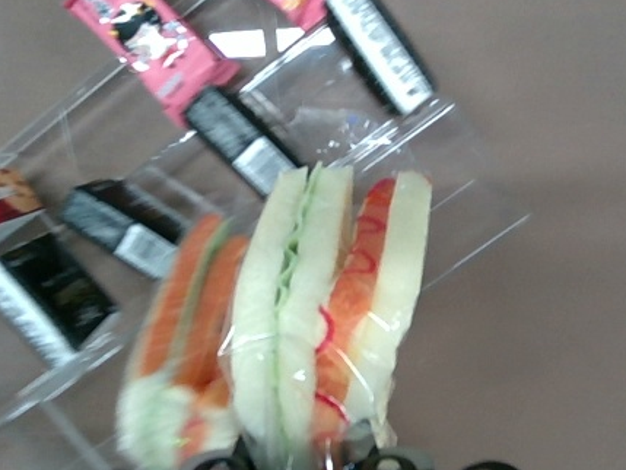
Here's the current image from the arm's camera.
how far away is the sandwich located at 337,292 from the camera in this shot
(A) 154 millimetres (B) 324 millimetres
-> (A) 154 millimetres
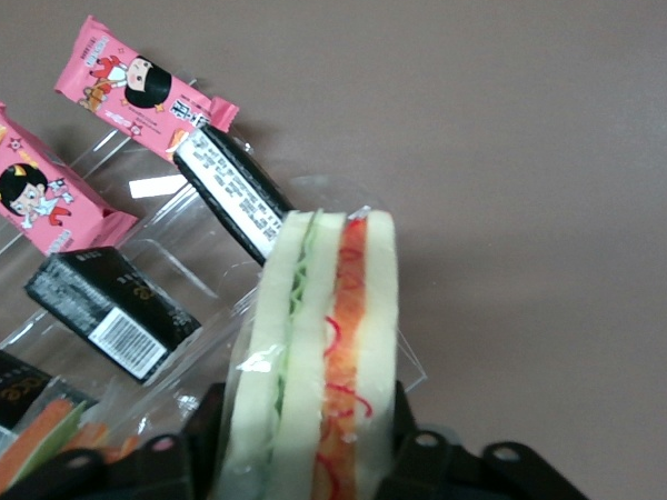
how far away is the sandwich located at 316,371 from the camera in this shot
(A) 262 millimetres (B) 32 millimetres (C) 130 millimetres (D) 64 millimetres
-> (C) 130 millimetres
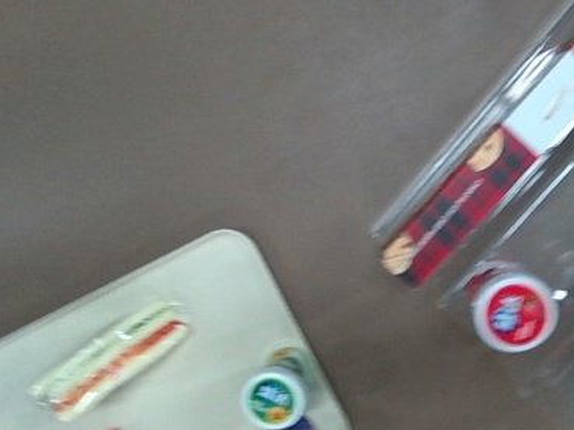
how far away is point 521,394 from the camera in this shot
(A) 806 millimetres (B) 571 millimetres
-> (B) 571 millimetres
